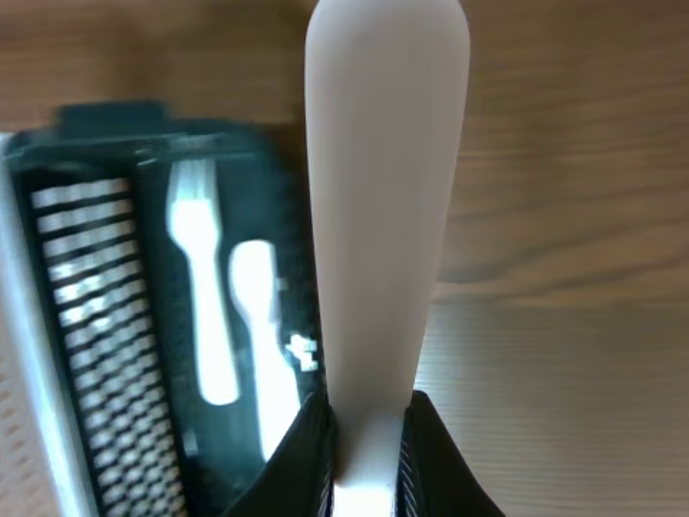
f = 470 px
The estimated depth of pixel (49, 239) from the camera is 9.0 inches.
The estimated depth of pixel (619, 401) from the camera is 10.7 inches.
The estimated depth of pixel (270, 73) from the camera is 10.3 inches.
